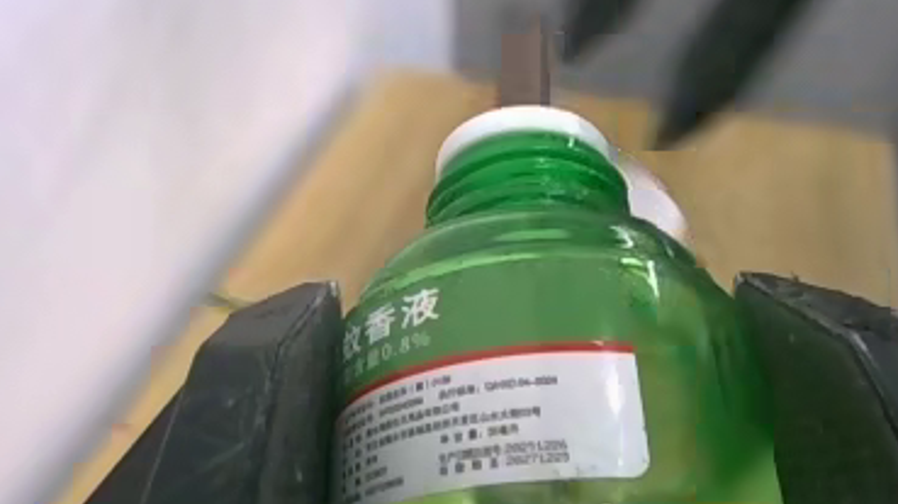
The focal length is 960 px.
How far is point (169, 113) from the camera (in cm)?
40.6
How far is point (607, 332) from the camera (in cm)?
8.1
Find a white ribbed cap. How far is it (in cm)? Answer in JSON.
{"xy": [502, 120], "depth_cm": 10.4}
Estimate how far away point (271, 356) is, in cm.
7.9
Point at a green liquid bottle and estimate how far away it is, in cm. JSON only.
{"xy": [556, 461], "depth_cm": 7.4}
